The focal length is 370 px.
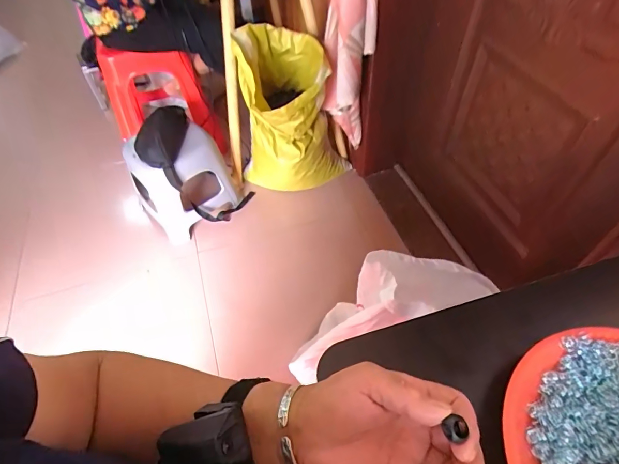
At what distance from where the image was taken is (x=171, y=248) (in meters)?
1.396

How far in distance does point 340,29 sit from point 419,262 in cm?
67.9

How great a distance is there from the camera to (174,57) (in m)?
1.323

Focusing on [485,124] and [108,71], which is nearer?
[485,124]

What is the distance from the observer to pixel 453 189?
4.355 feet

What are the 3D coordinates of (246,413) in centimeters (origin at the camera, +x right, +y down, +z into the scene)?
(-4.6, 13.1, 27.0)

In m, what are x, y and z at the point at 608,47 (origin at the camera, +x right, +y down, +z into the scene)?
(0.523, -0.322, 0.652)

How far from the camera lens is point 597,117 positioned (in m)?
0.709

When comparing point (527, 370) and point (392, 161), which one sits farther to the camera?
point (392, 161)

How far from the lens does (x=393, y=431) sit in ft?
0.852

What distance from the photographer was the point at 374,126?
1383 mm

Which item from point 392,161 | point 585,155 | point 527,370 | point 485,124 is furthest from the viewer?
point 392,161

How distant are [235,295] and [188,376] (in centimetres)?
103.1

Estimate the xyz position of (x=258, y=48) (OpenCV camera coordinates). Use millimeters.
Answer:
(-156, -559, 1138)

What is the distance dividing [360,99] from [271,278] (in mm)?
685

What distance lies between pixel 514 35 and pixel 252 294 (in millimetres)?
1055

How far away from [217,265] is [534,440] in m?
1.208

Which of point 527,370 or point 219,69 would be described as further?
point 219,69

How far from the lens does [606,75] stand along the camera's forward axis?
673 millimetres

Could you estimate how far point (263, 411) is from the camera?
268 millimetres

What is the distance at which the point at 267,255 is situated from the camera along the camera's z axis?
1340mm

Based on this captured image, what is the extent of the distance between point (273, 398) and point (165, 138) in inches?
38.84

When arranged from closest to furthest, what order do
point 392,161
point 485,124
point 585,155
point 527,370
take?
1. point 527,370
2. point 585,155
3. point 485,124
4. point 392,161
